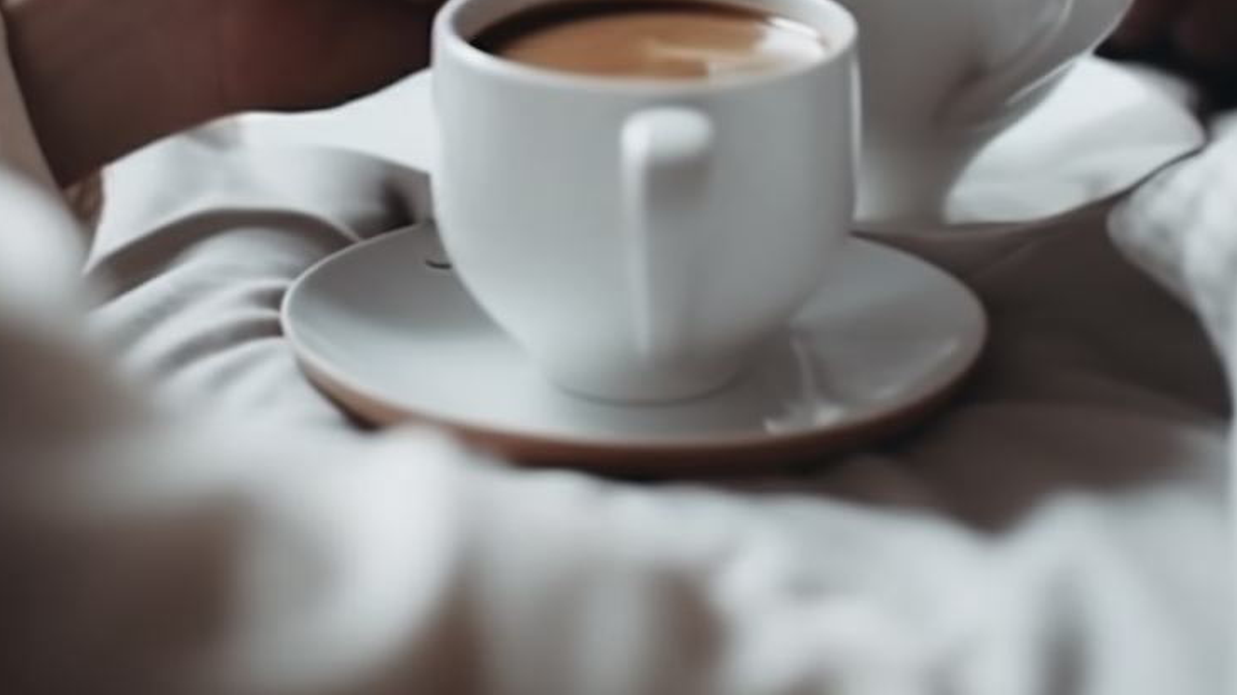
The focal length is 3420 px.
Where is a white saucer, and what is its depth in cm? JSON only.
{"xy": [517, 416], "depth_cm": 65.8}
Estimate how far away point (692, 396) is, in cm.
66.8
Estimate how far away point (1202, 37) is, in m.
0.919
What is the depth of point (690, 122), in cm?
62.1
